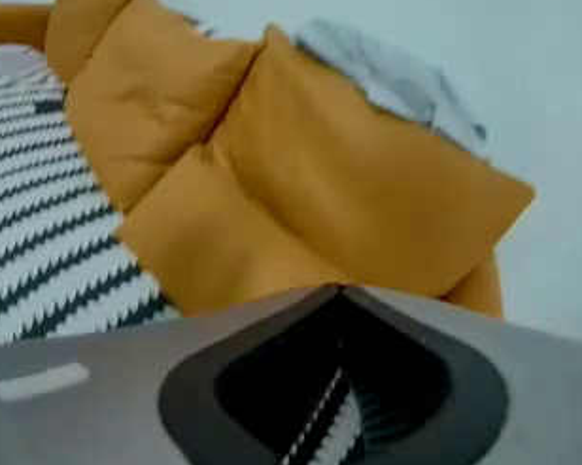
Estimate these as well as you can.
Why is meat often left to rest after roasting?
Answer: Resting helps the meat keep its juices when it is cut.
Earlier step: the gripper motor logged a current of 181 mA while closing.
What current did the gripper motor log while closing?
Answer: 181 mA
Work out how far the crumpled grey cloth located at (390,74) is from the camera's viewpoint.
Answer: Roughly 38.1 cm.
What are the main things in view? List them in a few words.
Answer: Orange sofa, cushions, grey cloth, striped fabric, gripper
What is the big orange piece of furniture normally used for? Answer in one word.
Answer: Sitting
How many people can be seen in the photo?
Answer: There are no people in view.
